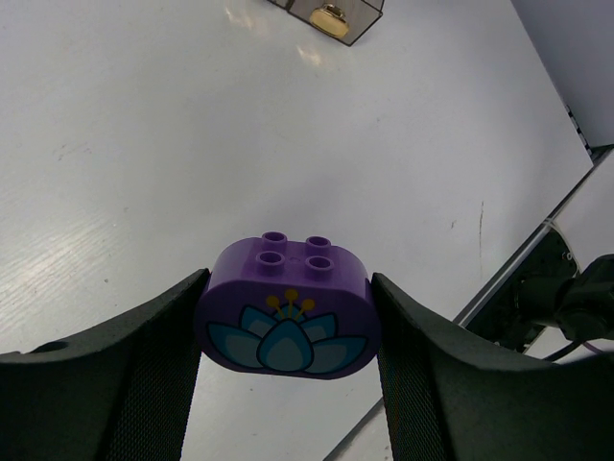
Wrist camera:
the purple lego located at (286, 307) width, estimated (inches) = 2.1
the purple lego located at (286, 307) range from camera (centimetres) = 11.6
